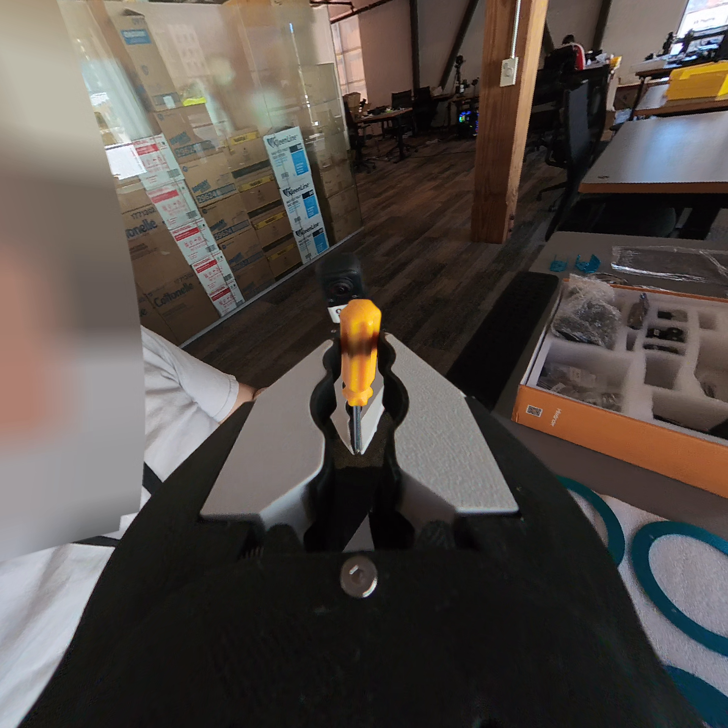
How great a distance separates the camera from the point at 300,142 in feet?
8.29

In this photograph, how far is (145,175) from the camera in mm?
1795

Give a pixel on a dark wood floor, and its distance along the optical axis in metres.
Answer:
(425, 244), 2.869 metres

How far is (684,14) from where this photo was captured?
4.84 metres

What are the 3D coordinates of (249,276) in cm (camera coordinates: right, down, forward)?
(-94.2, -71.5, 250.9)

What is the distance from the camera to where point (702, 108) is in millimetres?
1798

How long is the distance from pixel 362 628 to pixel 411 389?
0.210ft

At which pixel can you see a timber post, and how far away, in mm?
(500, 118), 2076 mm

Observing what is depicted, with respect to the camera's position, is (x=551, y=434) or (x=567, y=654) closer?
(x=567, y=654)

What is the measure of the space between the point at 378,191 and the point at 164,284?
364.9 centimetres

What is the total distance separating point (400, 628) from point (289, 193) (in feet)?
9.89

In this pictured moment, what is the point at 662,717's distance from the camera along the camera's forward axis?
0.04 metres

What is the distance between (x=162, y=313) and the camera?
206.6 centimetres

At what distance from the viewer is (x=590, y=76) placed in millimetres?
2287

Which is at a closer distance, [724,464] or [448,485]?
[448,485]

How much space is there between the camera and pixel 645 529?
1.172 feet

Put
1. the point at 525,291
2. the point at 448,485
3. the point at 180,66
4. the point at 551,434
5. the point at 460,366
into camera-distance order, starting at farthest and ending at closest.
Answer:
the point at 180,66 > the point at 525,291 > the point at 460,366 > the point at 551,434 > the point at 448,485

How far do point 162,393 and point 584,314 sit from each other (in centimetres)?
66.2

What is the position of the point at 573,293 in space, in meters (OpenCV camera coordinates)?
(0.399, -0.135, 0.581)
